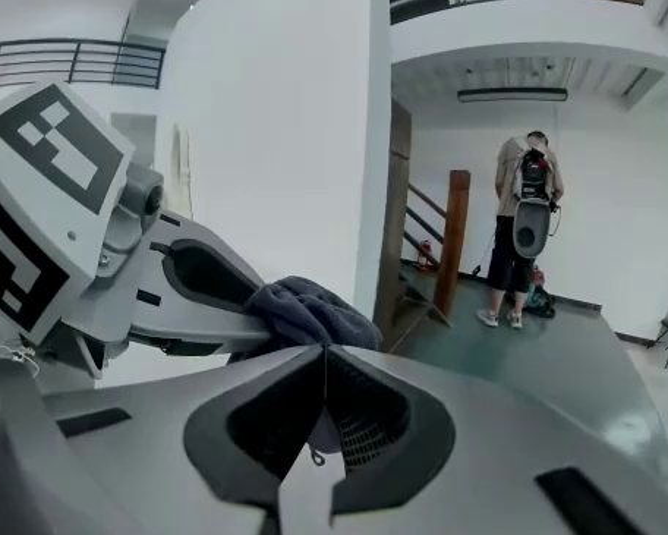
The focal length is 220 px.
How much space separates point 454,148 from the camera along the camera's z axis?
2468 millimetres

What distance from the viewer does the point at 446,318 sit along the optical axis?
1833 millimetres

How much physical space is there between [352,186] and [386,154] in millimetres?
130

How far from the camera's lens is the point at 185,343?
0.109 m

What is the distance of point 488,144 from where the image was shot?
2184 mm

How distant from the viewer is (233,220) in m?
0.915

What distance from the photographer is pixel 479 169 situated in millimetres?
2343

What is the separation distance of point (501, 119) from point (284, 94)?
115.34 inches

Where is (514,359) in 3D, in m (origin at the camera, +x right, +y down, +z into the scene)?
(1.326, 0.712, 1.342)

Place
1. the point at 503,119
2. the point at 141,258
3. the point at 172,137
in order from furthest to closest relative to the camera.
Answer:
the point at 503,119 → the point at 172,137 → the point at 141,258

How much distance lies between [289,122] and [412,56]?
193.9 cm

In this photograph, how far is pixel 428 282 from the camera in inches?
106.16

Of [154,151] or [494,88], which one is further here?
[154,151]

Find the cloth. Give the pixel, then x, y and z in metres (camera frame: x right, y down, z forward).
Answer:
(308, 305), at (-0.017, 0.026, 0.151)

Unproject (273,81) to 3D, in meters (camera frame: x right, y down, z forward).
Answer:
(-0.203, -0.620, 0.575)

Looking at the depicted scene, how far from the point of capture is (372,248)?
1.811 feet

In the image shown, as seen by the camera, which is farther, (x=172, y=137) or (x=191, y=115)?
(x=172, y=137)

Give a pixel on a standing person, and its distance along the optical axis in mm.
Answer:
(526, 222), 1515 mm

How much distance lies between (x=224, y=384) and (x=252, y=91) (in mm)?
961
